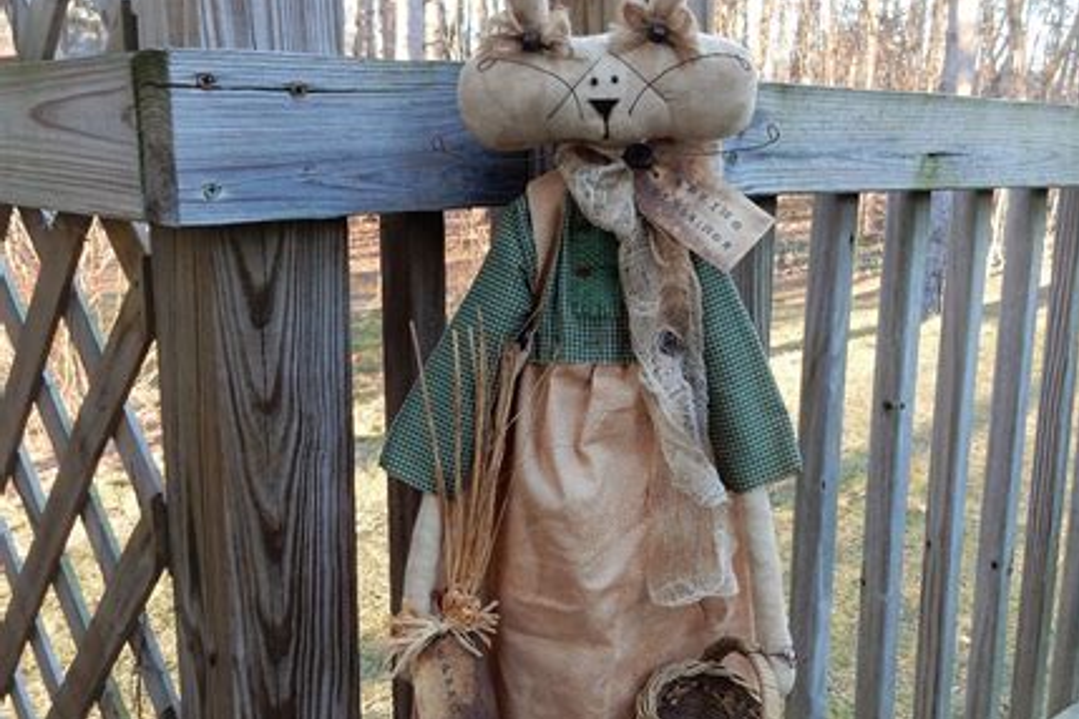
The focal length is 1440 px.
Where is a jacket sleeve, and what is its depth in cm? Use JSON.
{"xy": [456, 360], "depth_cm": 99.6}
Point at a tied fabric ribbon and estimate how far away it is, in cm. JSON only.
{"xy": [662, 380], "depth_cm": 99.3}
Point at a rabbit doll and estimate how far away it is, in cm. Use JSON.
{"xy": [604, 471], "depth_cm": 99.6}
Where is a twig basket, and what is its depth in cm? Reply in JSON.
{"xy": [715, 717], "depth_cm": 104.9}
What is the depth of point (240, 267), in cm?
96.1
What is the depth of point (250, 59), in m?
0.914
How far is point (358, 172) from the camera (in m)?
0.992
